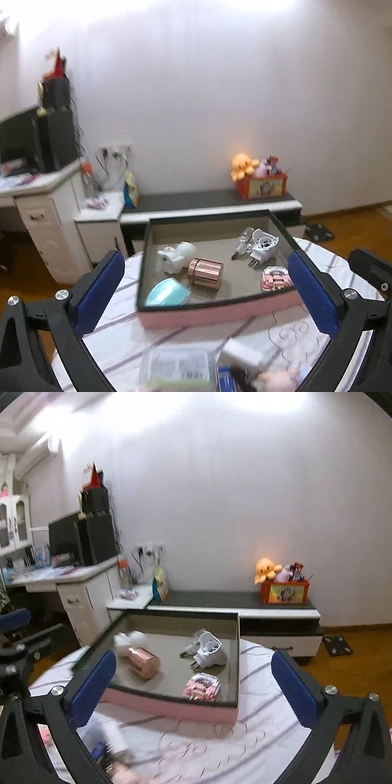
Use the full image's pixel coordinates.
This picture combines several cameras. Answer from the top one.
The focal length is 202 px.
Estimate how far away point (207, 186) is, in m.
1.463
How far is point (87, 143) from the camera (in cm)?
120.7
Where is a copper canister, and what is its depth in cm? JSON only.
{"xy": [205, 272], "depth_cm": 29.7}
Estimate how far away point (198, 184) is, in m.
1.448
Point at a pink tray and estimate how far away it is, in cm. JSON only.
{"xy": [219, 316], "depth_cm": 24.0}
